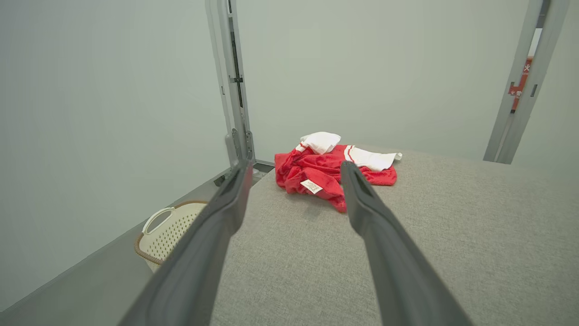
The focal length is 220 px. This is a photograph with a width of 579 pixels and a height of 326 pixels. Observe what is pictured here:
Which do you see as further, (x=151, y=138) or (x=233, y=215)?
(x=151, y=138)

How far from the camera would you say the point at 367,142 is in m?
0.892

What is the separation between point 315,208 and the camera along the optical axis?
0.356 m

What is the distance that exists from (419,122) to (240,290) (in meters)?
0.783

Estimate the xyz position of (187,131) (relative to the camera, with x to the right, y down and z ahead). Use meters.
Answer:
(-0.408, -0.095, 0.877)

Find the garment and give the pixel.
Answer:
[326,170]

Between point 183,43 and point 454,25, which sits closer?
point 454,25

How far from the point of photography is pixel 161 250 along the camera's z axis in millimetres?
690

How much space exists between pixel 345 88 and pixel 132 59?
2.373 feet

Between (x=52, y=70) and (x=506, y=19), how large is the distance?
1192 millimetres

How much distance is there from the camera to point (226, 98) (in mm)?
1036

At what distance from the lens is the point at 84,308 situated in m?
0.575

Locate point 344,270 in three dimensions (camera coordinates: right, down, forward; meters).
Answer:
(0.064, 0.137, 0.260)

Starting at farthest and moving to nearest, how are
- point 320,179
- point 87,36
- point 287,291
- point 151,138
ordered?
point 151,138, point 87,36, point 320,179, point 287,291

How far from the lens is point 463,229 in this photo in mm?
289

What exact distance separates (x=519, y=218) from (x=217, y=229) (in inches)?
16.43

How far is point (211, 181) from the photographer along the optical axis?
104.1 centimetres

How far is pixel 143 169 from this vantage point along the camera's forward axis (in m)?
0.750
